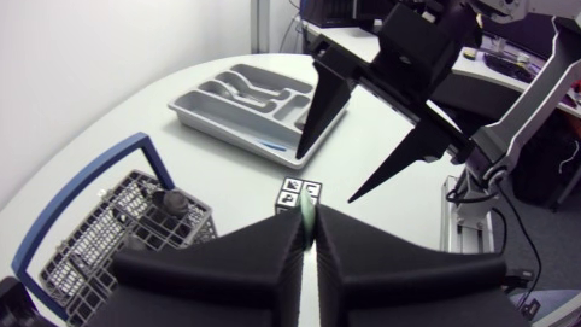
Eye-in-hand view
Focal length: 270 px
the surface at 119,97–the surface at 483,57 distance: 171.4 centimeters.
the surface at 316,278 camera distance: 36.1 centimeters.
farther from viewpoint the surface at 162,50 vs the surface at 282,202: The surface at 162,50.
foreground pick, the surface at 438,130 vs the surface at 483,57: The surface at 438,130.
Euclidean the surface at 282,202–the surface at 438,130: 25.0 centimeters.
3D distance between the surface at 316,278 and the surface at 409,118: 25.9 centimeters.
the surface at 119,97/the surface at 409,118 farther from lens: The surface at 119,97.
